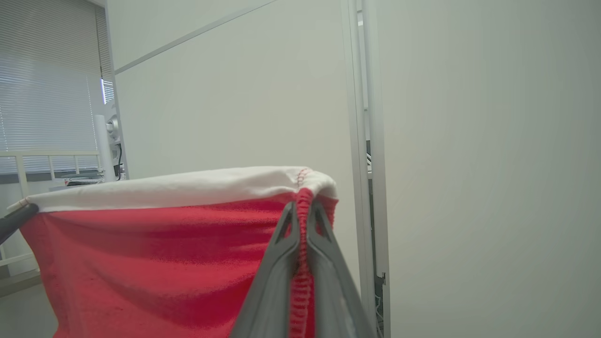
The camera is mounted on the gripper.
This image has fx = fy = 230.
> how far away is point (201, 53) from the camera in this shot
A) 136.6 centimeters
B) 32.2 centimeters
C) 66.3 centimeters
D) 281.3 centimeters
C
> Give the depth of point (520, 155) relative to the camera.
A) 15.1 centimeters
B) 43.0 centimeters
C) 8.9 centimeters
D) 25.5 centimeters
B
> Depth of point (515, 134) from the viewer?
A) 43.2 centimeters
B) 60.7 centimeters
A
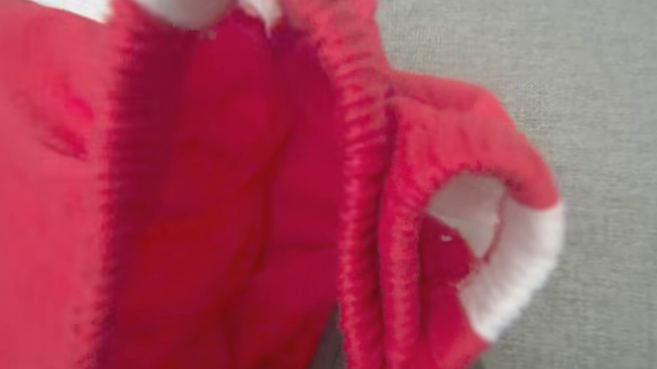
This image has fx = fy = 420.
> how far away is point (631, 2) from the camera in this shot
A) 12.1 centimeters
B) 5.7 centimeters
A
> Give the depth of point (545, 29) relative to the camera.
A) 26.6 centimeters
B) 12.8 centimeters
B
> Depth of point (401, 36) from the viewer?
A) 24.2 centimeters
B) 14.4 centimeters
B
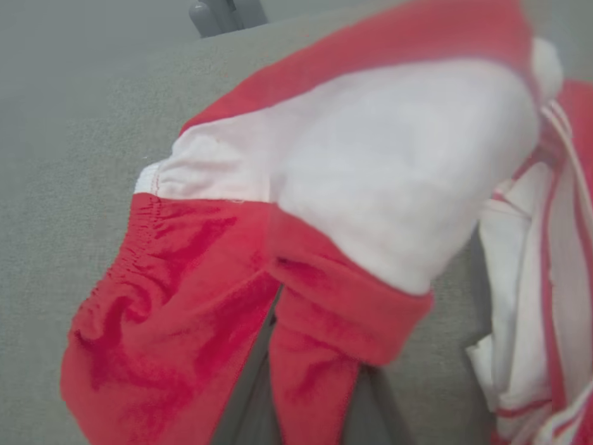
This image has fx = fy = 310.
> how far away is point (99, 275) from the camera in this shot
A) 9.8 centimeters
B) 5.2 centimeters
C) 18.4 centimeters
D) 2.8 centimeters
C
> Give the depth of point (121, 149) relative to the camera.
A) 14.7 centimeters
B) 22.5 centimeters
B
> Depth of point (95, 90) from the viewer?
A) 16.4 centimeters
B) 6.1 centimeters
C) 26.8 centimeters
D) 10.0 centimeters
C
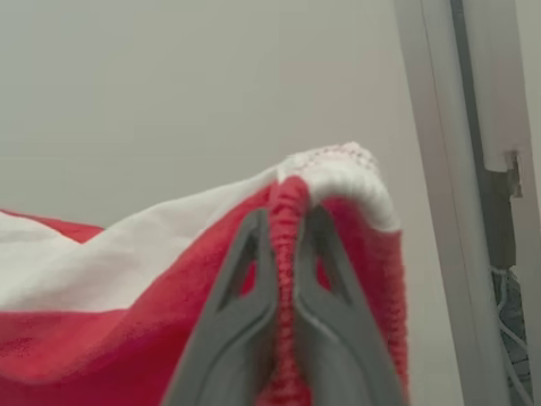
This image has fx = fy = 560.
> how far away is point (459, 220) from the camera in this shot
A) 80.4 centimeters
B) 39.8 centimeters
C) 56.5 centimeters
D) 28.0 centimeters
B
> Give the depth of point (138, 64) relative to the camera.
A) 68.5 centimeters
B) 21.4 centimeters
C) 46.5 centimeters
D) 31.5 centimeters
C
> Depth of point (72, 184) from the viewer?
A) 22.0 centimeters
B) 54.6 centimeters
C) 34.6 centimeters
B
